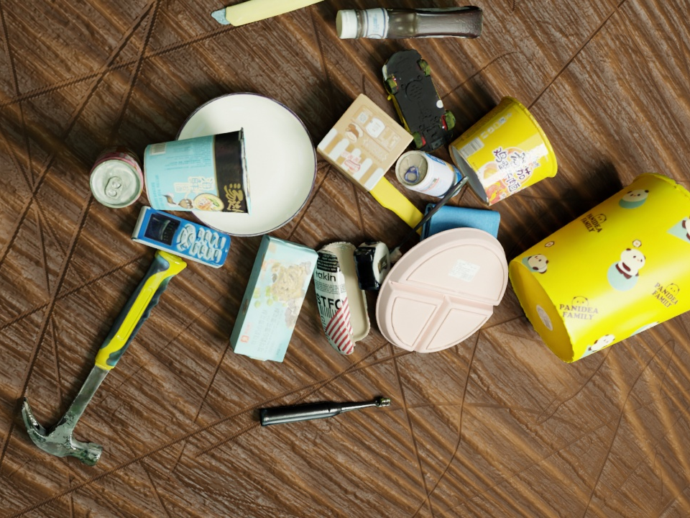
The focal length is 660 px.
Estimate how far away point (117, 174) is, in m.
0.767
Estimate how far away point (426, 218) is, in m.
0.966
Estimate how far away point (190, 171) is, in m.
0.758
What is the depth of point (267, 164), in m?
0.875
